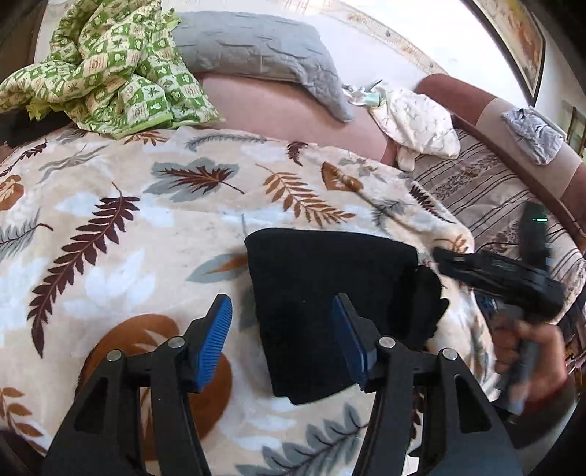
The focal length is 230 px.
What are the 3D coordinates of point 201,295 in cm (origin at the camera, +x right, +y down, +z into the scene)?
(-7.2, 5.1, 19.3)

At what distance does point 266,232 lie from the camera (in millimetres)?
219

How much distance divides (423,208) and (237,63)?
612mm

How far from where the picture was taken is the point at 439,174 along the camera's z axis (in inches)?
23.28

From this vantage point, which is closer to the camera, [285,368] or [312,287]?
[285,368]

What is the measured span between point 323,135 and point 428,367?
67.5 centimetres

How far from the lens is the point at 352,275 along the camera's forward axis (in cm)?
21.4

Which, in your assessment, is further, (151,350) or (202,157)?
(202,157)

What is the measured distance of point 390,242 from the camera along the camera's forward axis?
24.4 centimetres

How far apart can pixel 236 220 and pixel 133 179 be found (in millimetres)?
173

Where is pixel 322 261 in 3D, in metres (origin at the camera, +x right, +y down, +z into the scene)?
(0.039, 0.021, 0.211)

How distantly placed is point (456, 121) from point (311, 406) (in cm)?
99.9

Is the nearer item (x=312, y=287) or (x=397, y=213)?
(x=312, y=287)

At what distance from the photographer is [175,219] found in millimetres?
248

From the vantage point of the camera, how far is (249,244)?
0.209m

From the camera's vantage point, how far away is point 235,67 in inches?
17.89

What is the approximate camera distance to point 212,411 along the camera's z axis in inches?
4.83
